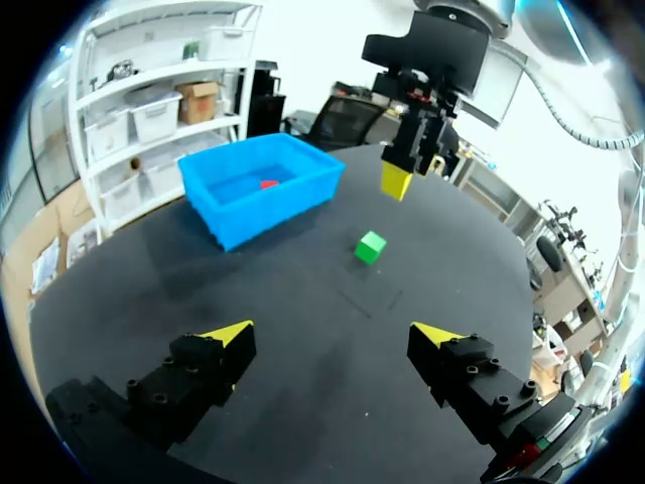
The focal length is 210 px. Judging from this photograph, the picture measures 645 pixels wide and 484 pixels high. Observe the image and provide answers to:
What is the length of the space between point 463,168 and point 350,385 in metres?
2.631

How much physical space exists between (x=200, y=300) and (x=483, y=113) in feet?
10.812

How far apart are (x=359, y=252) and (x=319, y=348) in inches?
5.72

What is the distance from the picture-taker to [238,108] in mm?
1326

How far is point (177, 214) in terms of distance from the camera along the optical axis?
26.7 cm

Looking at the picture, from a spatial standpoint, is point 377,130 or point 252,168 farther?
point 377,130

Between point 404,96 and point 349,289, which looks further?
point 349,289

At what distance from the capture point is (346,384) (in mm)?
178

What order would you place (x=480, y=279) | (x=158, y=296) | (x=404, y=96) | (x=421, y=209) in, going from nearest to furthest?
(x=404, y=96) < (x=158, y=296) < (x=480, y=279) < (x=421, y=209)

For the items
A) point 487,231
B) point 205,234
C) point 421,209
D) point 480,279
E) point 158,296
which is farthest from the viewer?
point 487,231

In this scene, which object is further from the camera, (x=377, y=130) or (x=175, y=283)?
(x=377, y=130)

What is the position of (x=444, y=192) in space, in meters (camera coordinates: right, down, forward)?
(0.360, -0.174, 0.593)

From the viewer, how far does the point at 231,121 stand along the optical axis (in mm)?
1093

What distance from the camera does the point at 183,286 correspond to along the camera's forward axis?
198mm

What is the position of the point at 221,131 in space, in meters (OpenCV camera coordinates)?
(-0.875, -0.912, 1.341)

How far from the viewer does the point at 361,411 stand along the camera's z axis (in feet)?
0.523

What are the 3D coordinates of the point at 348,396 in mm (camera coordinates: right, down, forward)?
(16, 146, 169)

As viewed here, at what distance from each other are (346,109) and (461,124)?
6.909ft

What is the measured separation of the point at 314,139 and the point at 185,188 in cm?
108.5

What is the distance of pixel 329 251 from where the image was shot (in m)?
0.295

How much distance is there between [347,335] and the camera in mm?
216

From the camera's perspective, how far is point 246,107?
3.623ft

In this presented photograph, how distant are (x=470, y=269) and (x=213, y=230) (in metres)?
0.447
